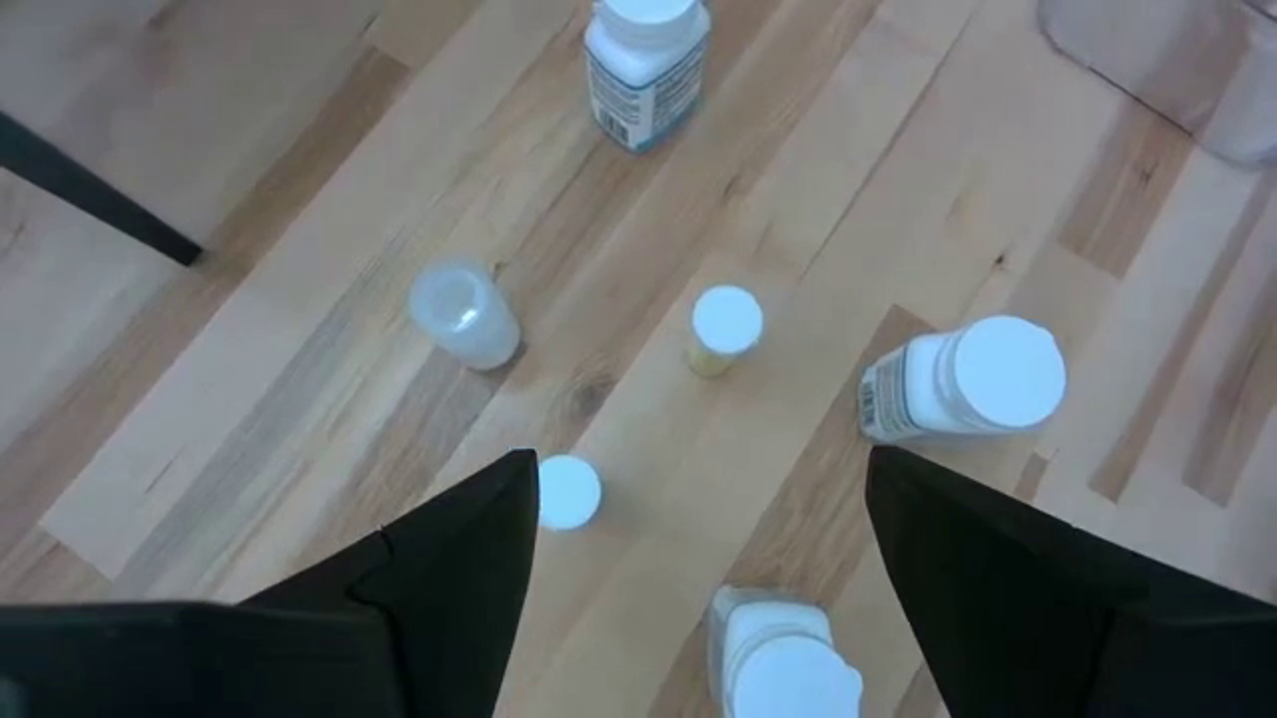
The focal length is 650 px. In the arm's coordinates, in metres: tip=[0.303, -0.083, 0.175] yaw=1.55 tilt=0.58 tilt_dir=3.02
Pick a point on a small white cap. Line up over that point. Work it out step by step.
Small white cap: at (569, 495)
Where the gripper would land: (642, 503)
Offset right in the image ≈ -0.029 m
Offset up in the image ≈ 0.001 m
Image right, in the arm's axes = (cos(yaw), sin(yaw)) = (cos(1.55), sin(1.55)) = (0.021, 1.000)
Image up, in the arm's axes = (-sin(yaw), cos(yaw)) = (-1.000, 0.021)
Move = offset right · image right + offset up · image up = -0.029 · (0.021, 1.000) + 0.001 · (-1.000, 0.021) = (-0.002, -0.029) m
Target = tip + move = (0.303, -0.083) + (-0.002, -0.029) = (0.301, -0.112) m
Distance to move = √((-0.002)² + (-0.029)²) = 0.029 m
Lined up already (within 0.02 m)? 0.029 ≥ 0.02, so no
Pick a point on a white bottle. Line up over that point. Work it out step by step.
White bottle: at (783, 659)
Where the gripper would land: (642, 503)
Offset right in the image ≈ 0.038 m
Offset up in the image ≈ -0.048 m
Image right, in the arm's axes = (cos(yaw), sin(yaw)) = (cos(1.55), sin(1.55)) = (0.021, 1.000)
Image up, in the arm's axes = (-sin(yaw), cos(yaw)) = (-1.000, 0.021)
Move = offset right · image right + offset up · image up = 0.038 · (0.021, 1.000) + (-0.048) · (-1.000, 0.021) = (0.049, 0.037) m
Target = tip + move = (0.303, -0.083) + (0.049, 0.037) = (0.352, -0.046) m
Distance to move = √(0.049² + 0.037²) = 0.061 m
Lined up already (within 0.02 m)? 0.061 ≥ 0.02, so no
